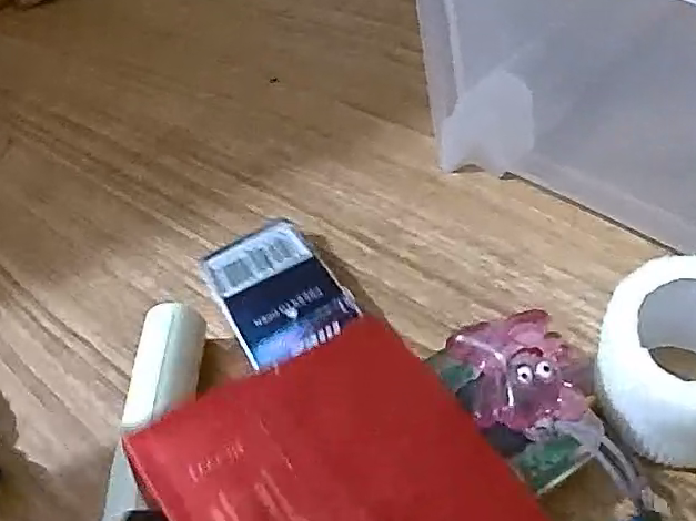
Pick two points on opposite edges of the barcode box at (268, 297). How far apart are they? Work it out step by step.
Physical span ~ 2.7 cm
Endpoints: (228, 319), (325, 266)
Span in pixels = sqrt((325 - 228)**2 + (319 - 266)**2) = 111 px
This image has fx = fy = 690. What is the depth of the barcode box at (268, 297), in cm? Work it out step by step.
Distance from the camera = focal length * physical span / span in pixels = 690 * 2.7 / 111 = 16.8 cm
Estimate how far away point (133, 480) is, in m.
0.13
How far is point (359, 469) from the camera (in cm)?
11.4
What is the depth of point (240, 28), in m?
0.26
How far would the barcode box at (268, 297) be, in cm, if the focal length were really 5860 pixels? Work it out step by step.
Distance from the camera = focal length * physical span / span in pixels = 5860 * 2.7 / 111 = 142.5 cm
